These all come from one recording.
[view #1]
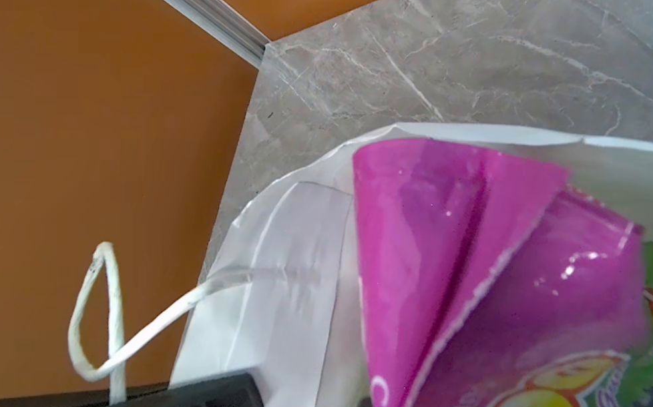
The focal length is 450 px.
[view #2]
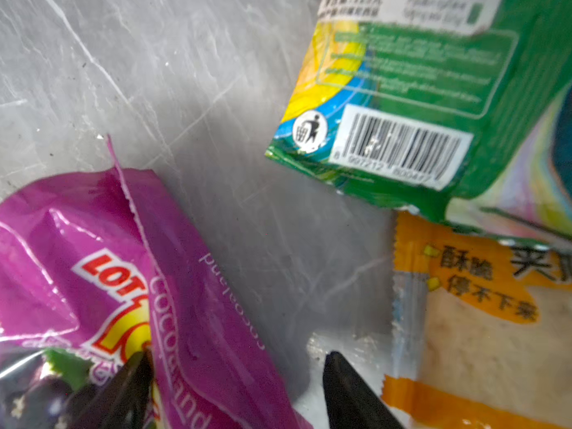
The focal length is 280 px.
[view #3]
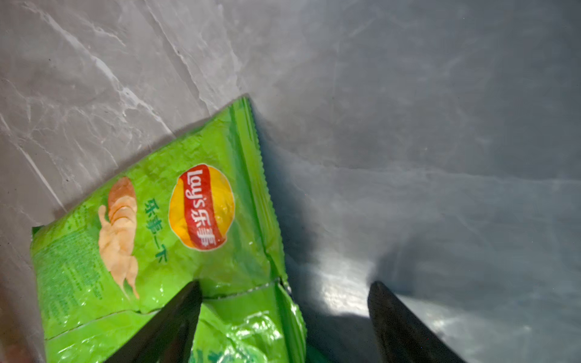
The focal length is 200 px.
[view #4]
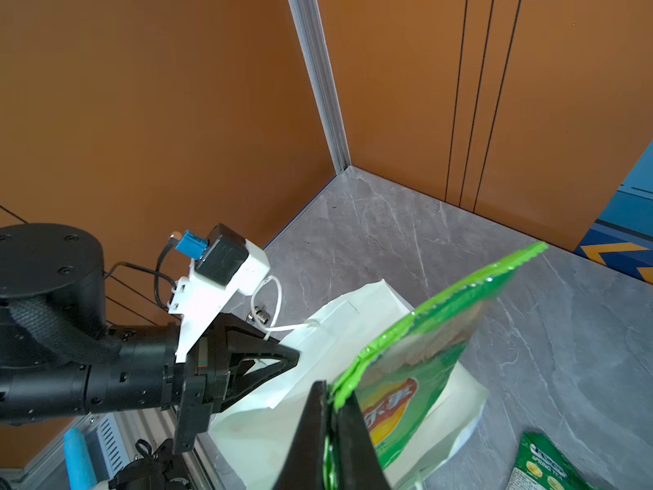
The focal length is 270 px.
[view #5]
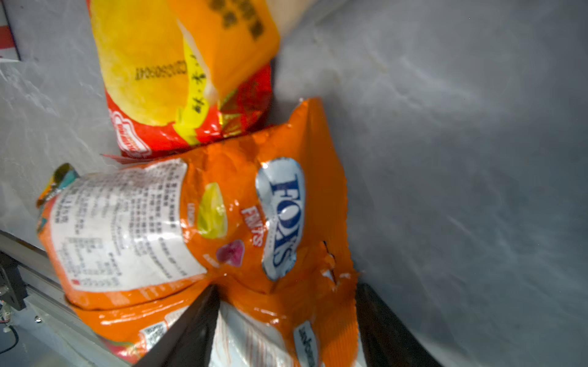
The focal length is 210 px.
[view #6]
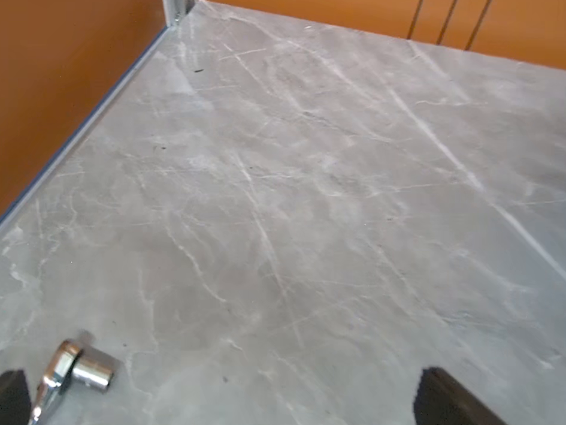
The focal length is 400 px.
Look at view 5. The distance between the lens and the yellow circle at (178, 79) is 7.5 cm.
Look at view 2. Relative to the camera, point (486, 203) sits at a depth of 9.8 cm.
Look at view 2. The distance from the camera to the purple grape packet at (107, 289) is 7.7 cm.
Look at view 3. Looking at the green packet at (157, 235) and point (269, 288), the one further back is the green packet at (157, 235).
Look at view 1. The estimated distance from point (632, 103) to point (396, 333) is 39.1 cm.
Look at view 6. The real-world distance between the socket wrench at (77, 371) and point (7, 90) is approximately 24.6 cm.
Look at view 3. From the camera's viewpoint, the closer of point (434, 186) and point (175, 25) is point (434, 186).
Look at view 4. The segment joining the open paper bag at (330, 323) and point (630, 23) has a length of 47.5 cm.
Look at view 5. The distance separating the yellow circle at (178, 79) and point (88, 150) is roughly 11.1 cm.
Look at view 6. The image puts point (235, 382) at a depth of 29.6 cm.
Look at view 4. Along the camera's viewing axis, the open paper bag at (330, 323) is 27.1 cm out.
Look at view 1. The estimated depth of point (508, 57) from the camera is 46.0 cm.
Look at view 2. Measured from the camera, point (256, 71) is 11.6 cm away.
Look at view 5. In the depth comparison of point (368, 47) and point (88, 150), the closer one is point (368, 47).
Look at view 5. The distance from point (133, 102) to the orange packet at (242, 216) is 6.4 cm.
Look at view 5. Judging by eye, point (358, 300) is 9.1 cm from the camera.
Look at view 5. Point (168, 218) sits 6.6 cm from the camera.
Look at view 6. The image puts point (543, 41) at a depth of 52.4 cm.
